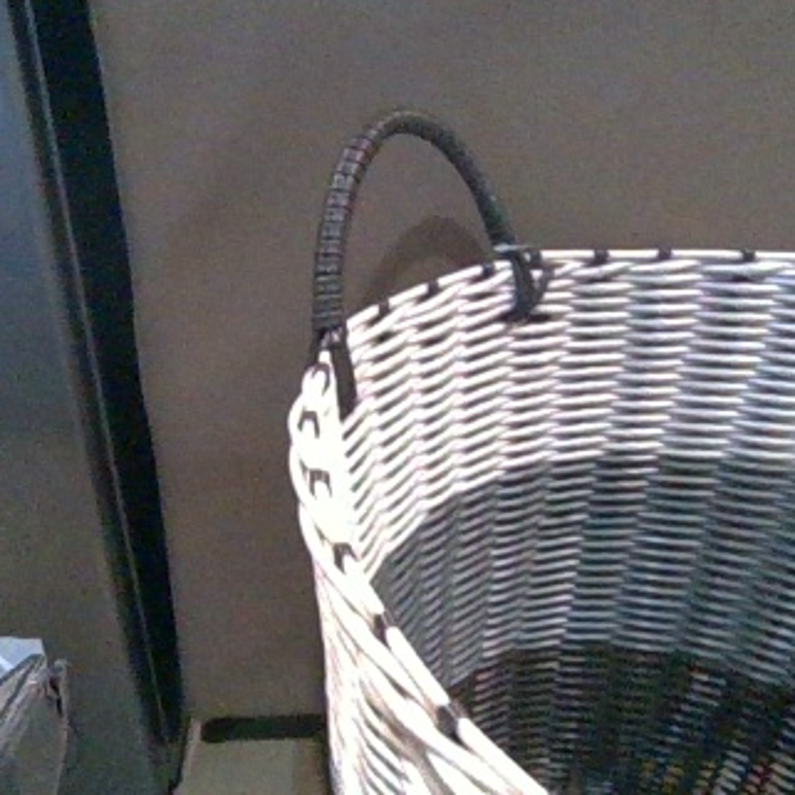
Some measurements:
If you want to line up with the woven basket seen at [637, 407], is it a left or a right move?

right

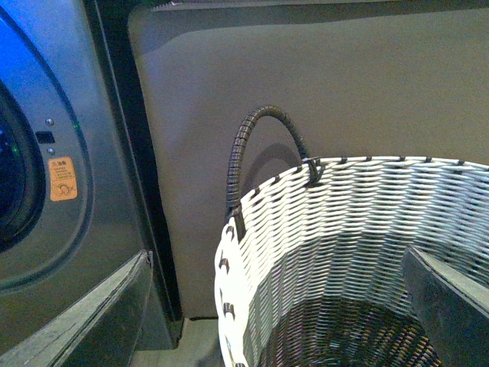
If you want to line up with the woven basket seen at [344, 206], is it a left or a right move?

right

